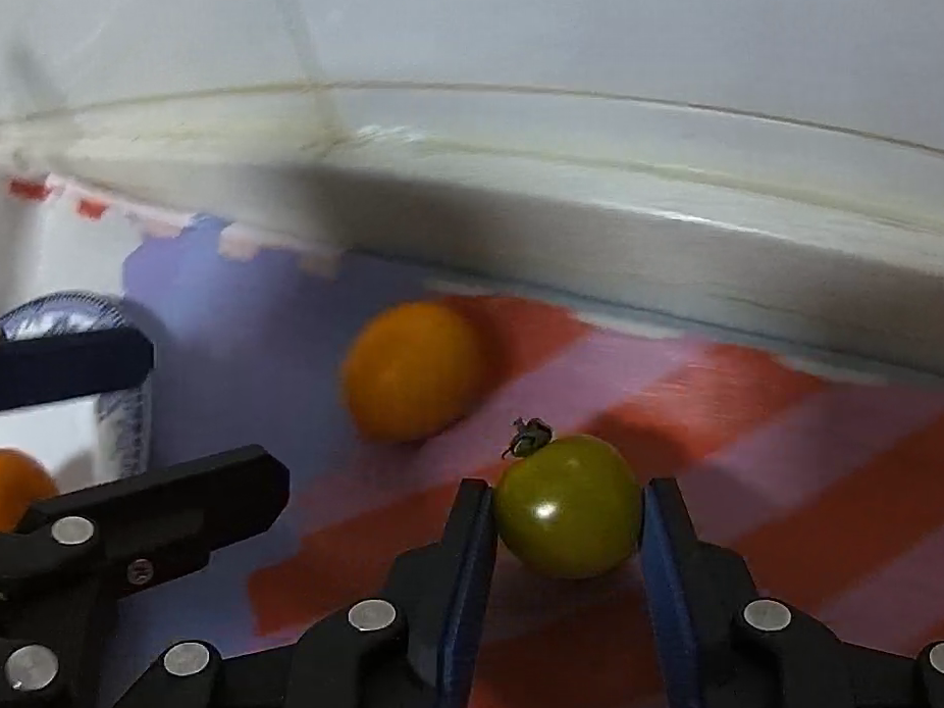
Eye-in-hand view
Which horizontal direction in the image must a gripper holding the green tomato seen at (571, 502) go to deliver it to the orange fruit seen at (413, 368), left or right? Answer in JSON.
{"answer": "left"}
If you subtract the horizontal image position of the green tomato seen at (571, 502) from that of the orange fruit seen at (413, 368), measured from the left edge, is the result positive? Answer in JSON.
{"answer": "no"}
